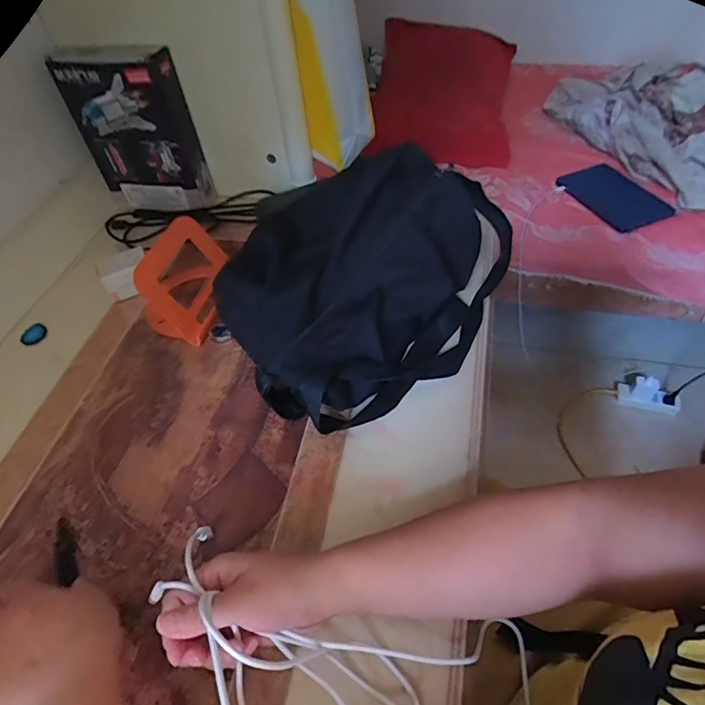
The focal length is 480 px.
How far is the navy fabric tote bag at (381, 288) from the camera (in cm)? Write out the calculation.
Opposite edges: (248, 357), (501, 211)
Actual size ≈ 31.6 cm
Apparent size = √((501 − 248)² + (357 − 211)²) = 292 px
Distance = focal length × actual size / apparent size = 480 × 31.6 / 292 = 51.9 cm
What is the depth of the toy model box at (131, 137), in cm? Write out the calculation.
Opposite edges: (105, 45), (159, 210)
Actual size ≈ 24.4 cm
Apparent size = √((159 − 105)² + (210 − 45)²) = 174 px
Distance = focal length × actual size / apparent size = 480 × 24.4 / 174 = 67.3 cm
